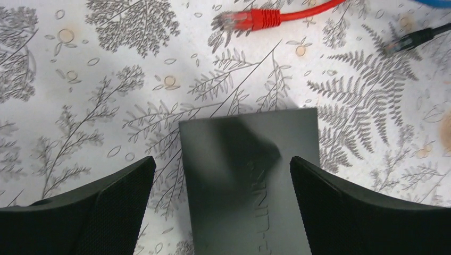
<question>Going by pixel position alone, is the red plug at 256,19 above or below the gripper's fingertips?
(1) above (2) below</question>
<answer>1</answer>
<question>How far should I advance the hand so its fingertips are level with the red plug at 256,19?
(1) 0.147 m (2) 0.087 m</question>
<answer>2</answer>
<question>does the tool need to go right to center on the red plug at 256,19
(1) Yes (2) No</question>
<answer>1</answer>
